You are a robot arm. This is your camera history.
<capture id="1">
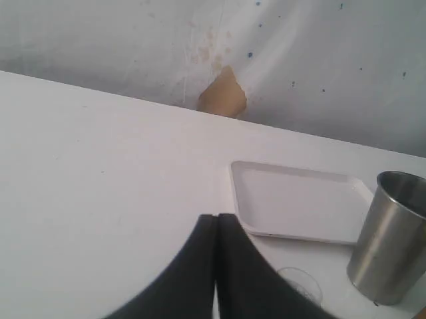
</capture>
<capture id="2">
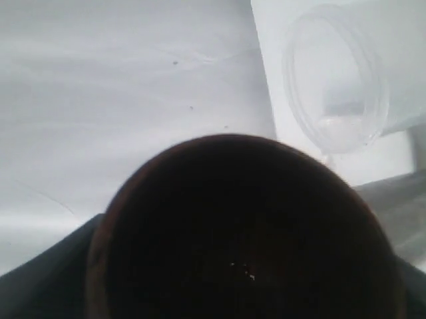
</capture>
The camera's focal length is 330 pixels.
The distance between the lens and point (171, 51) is 63.3 centimetres.
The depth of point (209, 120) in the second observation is 68.7 centimetres.
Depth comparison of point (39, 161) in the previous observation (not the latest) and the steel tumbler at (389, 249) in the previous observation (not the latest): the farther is point (39, 161) in the previous observation (not the latest).
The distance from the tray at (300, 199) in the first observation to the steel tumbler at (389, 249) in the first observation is 18.6 centimetres.
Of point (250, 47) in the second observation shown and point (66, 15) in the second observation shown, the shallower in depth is point (66, 15) in the second observation shown.
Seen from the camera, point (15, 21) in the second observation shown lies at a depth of 55.3 centimetres.
